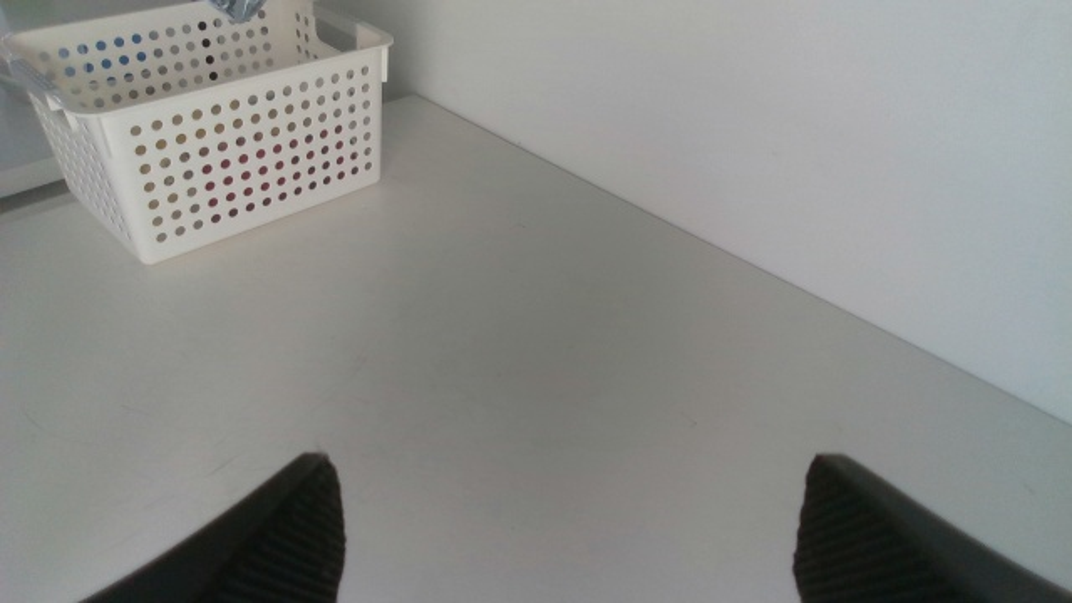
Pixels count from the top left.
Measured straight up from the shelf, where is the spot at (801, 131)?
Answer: 13.5 cm
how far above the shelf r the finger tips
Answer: 27.8 cm
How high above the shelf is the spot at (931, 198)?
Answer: 12.2 cm
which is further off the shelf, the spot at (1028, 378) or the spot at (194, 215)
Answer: the spot at (194, 215)
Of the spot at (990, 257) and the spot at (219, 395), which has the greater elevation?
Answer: the spot at (990, 257)
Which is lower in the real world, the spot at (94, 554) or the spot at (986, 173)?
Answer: the spot at (94, 554)
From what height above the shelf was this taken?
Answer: 37.5 cm
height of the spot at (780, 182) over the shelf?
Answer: 8.7 cm
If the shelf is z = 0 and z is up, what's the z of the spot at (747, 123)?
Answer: 12.5 cm
